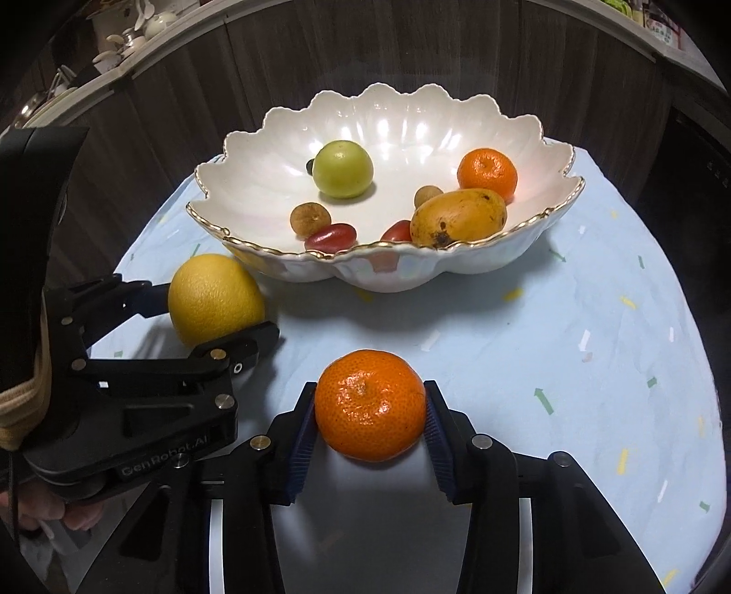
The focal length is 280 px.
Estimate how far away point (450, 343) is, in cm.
14.5
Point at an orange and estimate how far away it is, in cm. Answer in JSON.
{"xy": [369, 395], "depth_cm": 9.7}
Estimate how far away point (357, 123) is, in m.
0.253
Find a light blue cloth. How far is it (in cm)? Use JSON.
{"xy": [574, 349], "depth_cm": 13.1}
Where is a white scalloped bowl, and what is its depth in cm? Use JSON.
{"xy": [417, 137], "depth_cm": 24.9}
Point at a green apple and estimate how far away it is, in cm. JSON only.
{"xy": [343, 166], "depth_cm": 18.4}
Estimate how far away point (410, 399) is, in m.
0.098
